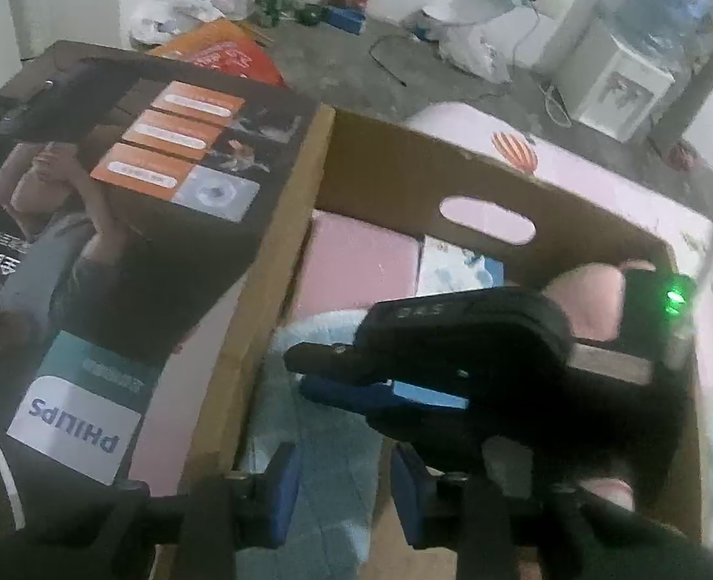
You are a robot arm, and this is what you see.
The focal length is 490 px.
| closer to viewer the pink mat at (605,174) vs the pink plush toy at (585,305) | pink plush toy |
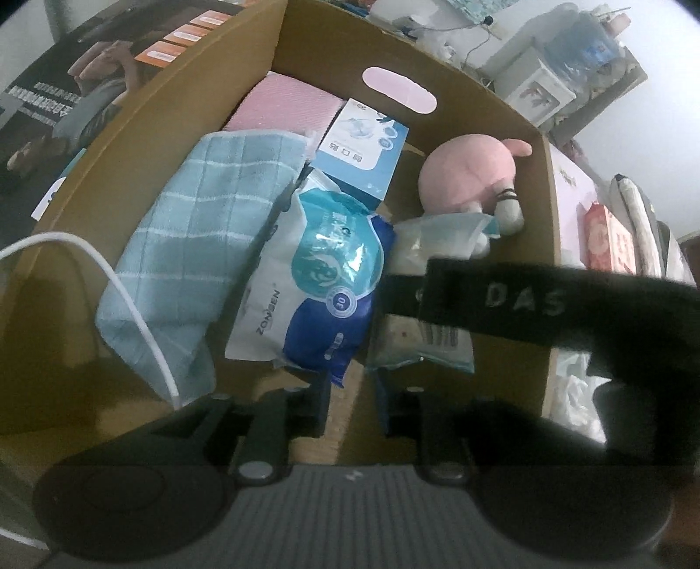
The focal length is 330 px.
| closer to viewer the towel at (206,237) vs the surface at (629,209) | towel at (206,237) |
